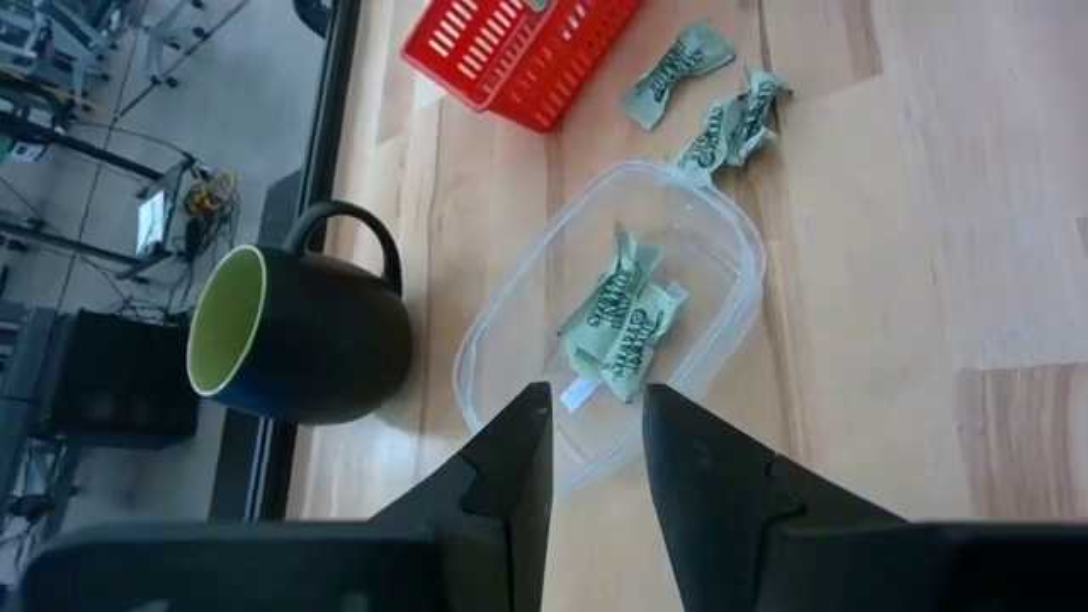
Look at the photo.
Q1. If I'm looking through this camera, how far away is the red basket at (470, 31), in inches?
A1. 14.4 in

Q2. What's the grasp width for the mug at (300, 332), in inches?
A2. 4.7 in

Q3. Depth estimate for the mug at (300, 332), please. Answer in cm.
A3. 28.5 cm

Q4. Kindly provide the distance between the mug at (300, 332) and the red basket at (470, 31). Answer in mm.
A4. 227 mm

